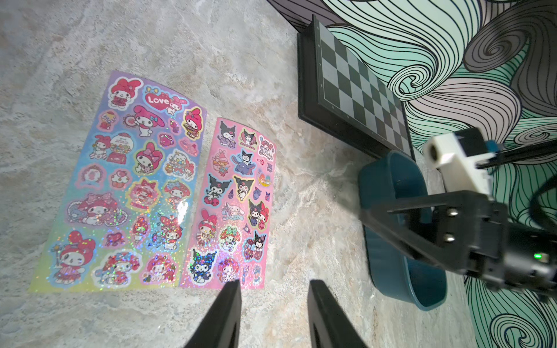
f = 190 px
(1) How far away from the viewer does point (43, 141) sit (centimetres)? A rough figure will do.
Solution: It's roughly 14 cm from the lens.
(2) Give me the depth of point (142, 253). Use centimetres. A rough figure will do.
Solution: The depth is 16 cm.
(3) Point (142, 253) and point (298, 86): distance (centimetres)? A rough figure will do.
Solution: Around 31 cm.
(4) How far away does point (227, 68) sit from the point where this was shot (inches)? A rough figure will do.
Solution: I'd estimate 10 in.
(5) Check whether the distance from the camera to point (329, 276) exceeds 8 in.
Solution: yes
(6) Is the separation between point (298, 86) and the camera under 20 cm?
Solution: no
